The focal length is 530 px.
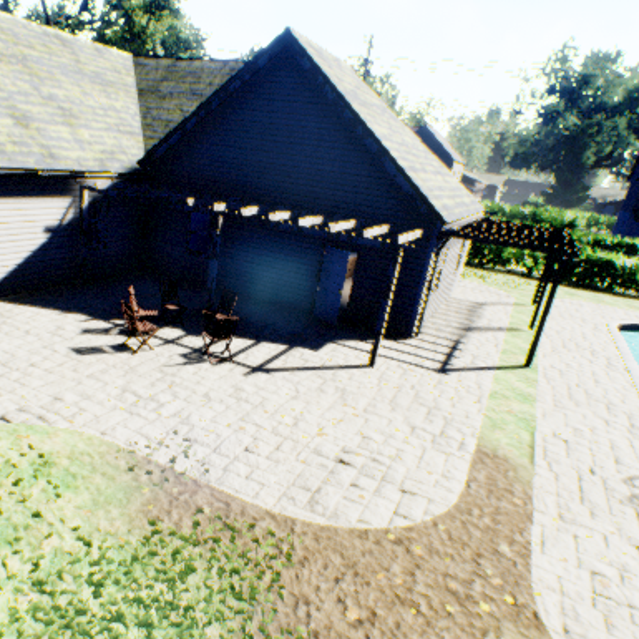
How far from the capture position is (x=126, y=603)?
512 centimetres

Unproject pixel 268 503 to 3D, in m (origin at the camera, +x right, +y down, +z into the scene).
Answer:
(-0.74, 2.60, 7.28)

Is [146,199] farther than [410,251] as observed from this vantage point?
No

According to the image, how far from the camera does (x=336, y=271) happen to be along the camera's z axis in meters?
16.2

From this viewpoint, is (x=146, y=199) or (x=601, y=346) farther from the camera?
(x=601, y=346)

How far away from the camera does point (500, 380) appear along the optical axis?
14134 millimetres

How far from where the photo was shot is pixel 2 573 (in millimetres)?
5100

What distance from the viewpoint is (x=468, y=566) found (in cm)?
693

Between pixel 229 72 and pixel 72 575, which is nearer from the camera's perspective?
pixel 72 575

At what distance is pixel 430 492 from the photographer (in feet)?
27.7

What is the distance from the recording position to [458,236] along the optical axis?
51.0 ft

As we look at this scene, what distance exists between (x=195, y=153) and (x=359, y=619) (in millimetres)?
15348

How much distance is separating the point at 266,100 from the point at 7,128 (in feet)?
24.3

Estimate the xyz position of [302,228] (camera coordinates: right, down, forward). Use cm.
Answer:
(-49, -221, 1336)

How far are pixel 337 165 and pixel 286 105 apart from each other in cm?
238

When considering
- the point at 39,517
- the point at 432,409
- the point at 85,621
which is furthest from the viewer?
the point at 432,409

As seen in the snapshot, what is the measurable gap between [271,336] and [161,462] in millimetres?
7007

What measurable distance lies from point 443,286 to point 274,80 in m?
9.36

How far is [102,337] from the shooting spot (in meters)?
12.1

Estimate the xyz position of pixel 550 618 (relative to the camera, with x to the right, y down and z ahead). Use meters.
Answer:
(2.60, 3.45, 6.37)

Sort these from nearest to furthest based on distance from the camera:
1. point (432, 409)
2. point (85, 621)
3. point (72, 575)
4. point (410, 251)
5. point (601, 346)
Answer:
point (85, 621), point (72, 575), point (432, 409), point (410, 251), point (601, 346)

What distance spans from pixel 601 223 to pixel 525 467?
8707 centimetres

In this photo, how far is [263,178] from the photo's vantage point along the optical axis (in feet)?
55.2
